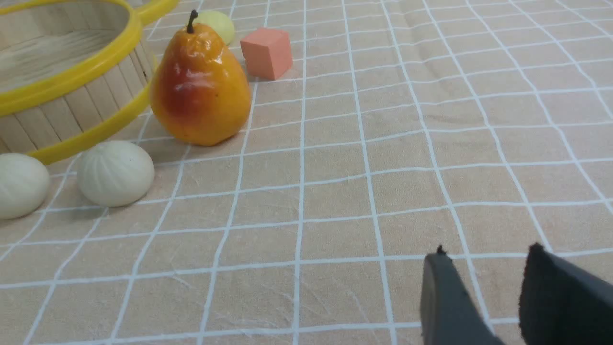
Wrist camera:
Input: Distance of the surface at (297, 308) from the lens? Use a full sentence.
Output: The surface at (297, 308) has a depth from the camera of 0.247 m.
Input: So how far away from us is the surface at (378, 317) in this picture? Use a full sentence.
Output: The range from the camera to the surface at (378, 317) is 0.236 m.
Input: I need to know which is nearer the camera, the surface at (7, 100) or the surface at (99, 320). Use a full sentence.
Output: In this photo, of the surface at (7, 100) and the surface at (99, 320), the one closer to the camera is the surface at (99, 320).
